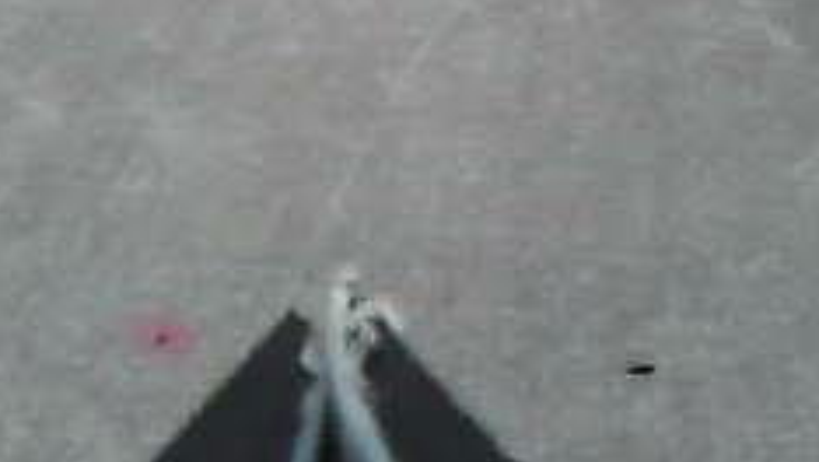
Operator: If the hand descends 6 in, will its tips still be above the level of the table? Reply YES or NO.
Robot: NO
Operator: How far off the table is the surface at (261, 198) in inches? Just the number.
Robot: 0.0
